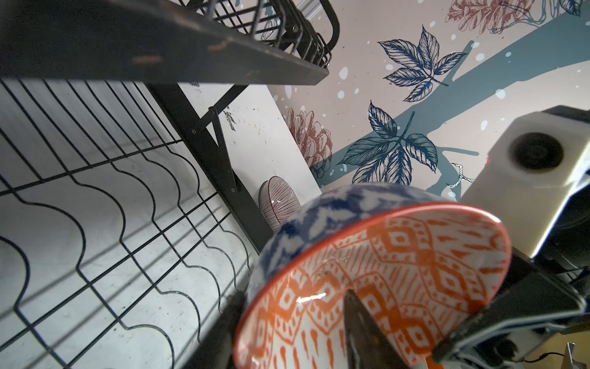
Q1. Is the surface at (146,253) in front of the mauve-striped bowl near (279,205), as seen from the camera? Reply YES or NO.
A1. YES.

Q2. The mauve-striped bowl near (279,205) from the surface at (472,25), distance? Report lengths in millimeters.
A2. 650 millimeters.

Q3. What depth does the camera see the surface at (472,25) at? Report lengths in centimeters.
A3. 53.0 centimeters.

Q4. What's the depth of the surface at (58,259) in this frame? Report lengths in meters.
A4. 0.166 meters.

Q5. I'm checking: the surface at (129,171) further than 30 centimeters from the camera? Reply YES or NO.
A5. NO.

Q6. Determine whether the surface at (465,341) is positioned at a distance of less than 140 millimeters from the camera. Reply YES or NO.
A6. YES.

